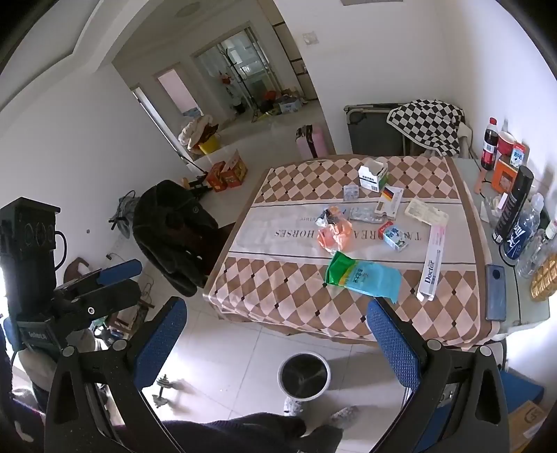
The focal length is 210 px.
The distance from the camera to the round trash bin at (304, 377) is 34.8 inches.
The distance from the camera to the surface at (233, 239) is 30.8 inches.
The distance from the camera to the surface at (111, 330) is 55.9 inches.
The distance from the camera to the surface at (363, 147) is 49.9 inches.
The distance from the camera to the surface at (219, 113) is 151.8 inches.
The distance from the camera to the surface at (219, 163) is 97.7 inches.
